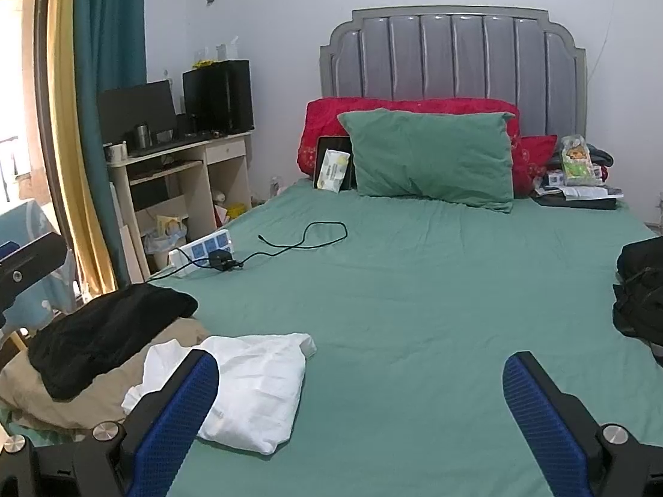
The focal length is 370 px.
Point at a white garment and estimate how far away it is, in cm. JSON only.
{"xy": [252, 413], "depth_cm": 41.9}
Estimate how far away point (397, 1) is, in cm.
162.0
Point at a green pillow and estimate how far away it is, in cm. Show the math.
Pixel: (422, 155)
Opposite edges: (424, 197), (427, 114)
Size in pixels = √((427 - 424)² + (197 - 114)²) = 83 px
True size ≈ 30.6 cm
Distance from the camera = focal length × true size / size in pixels = 370 × 30.6 / 83 = 136.4 cm
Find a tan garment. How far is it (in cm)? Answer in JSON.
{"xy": [189, 332], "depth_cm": 57.0}
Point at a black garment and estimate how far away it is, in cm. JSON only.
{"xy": [88, 342], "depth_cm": 47.9}
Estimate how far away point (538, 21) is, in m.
1.435
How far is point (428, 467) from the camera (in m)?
0.377
